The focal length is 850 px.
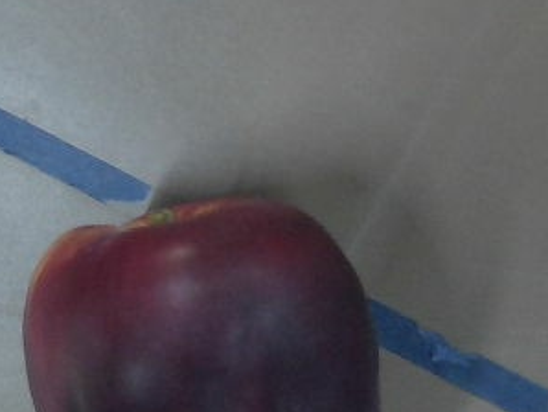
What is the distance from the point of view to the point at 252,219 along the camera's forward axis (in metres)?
0.167

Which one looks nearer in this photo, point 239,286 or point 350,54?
point 239,286

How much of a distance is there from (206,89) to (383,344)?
7.6 centimetres

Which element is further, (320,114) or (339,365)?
(320,114)

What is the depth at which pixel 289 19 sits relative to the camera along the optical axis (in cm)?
19.7

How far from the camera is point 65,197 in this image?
0.693 feet

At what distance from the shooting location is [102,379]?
0.527 feet

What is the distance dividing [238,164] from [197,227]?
4.4cm

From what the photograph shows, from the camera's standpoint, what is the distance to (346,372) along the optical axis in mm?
166

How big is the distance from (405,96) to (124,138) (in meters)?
0.067

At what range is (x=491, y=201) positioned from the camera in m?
0.204

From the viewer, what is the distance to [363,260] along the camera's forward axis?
0.210 metres

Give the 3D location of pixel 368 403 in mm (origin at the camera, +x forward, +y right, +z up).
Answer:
(171, 18, -39)

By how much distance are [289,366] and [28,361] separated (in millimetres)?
60

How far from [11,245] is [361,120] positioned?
0.094 metres

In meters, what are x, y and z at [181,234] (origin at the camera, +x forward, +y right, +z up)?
(0.164, -0.018, -0.005)

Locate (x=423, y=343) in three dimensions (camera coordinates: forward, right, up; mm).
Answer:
(214, 36, -33)

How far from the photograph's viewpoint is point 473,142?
201 millimetres

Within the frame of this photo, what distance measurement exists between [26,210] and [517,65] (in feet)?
0.401

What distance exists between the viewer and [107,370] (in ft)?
0.525

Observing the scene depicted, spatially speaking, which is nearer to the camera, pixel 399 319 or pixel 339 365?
pixel 339 365
